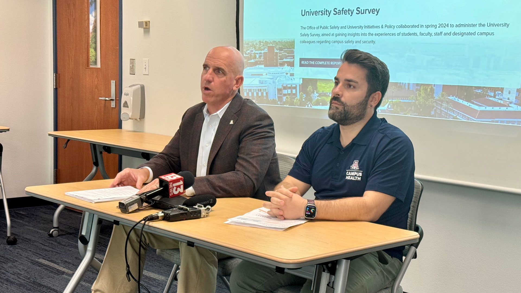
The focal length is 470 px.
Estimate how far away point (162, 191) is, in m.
1.75
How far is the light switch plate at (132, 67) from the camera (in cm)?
442.6
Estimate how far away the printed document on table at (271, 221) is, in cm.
162.8
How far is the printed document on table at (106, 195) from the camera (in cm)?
192.9
